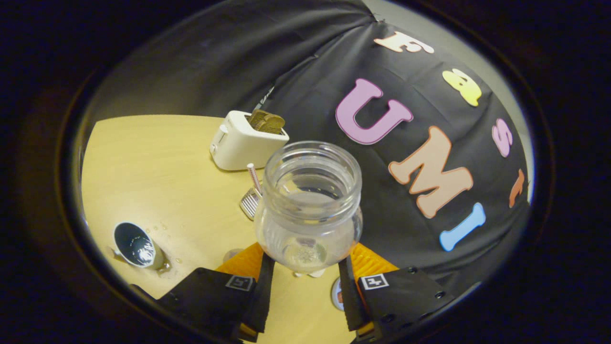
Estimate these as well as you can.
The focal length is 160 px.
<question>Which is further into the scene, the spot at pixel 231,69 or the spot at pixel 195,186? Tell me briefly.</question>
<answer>The spot at pixel 231,69 is the farther one.</answer>
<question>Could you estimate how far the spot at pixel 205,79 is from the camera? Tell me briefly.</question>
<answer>Roughly 48.6 cm.</answer>
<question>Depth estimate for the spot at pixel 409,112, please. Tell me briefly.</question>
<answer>About 48.8 cm.</answer>
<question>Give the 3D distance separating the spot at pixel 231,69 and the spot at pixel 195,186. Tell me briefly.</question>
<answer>Roughly 68.3 cm in a straight line.</answer>
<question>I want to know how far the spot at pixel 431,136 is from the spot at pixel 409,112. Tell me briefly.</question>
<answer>Looks like 14.1 cm.</answer>
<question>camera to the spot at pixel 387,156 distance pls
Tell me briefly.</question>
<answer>Its depth is about 57.3 cm.</answer>
